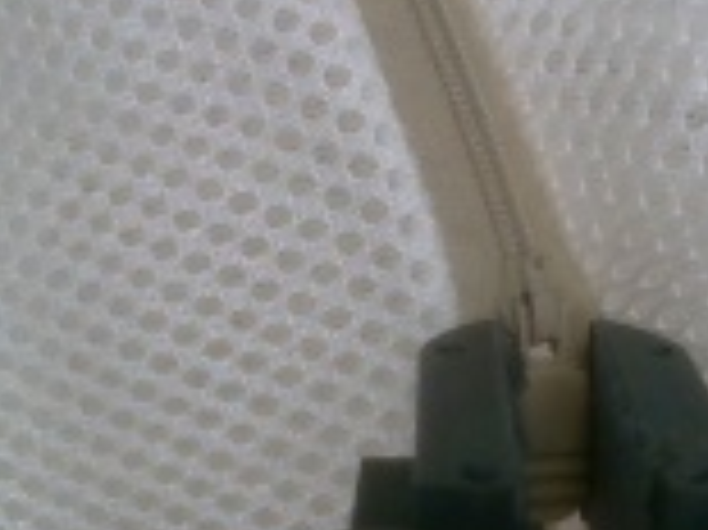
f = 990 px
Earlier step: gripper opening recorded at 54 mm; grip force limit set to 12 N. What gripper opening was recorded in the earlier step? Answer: 54 mm
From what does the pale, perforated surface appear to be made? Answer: Mesh fabric
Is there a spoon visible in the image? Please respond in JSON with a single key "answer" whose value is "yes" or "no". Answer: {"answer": "no"}
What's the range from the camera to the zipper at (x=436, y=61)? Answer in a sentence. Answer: It's about 10.1 cm away.
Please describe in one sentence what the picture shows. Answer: A close-up view shows white mesh fabric with a beige zipper running through it, and two dark gripper fingers at the lower right.
